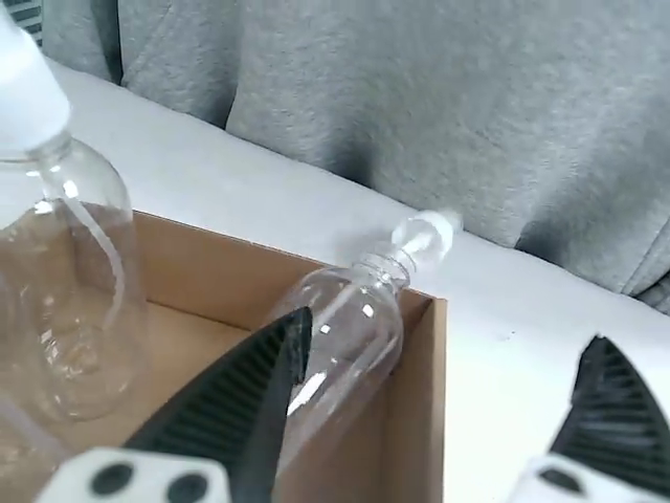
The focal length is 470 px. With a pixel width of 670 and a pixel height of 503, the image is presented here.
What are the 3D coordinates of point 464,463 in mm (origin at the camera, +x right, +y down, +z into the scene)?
(55, 96, 215)

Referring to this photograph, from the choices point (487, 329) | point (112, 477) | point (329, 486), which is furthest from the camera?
point (487, 329)

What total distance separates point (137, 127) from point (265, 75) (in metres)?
0.10

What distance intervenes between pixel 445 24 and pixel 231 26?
0.14 m

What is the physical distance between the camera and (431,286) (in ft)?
0.96

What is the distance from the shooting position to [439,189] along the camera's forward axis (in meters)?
0.33

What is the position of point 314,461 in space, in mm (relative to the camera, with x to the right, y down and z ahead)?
(-12, 88, 199)

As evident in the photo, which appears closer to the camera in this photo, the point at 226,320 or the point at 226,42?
the point at 226,320

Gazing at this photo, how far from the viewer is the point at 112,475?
0.232 feet

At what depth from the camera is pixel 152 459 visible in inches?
2.92

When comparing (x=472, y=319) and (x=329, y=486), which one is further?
(x=472, y=319)

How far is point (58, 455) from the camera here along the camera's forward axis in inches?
7.07

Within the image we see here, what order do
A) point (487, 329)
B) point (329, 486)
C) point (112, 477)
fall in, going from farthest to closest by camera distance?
point (487, 329) → point (329, 486) → point (112, 477)

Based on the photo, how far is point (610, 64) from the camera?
0.805 feet

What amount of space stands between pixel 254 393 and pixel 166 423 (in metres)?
0.02

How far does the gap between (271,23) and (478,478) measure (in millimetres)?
277

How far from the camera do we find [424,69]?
0.28 meters

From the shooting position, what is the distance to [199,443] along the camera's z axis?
0.08 meters

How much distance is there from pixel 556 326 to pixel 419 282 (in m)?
0.09

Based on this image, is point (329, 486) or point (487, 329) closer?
point (329, 486)

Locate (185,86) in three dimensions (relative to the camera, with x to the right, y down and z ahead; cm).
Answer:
(-11.7, -12.3, 35.2)

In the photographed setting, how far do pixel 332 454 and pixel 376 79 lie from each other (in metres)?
0.22

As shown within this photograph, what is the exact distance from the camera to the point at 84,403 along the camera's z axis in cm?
19.3
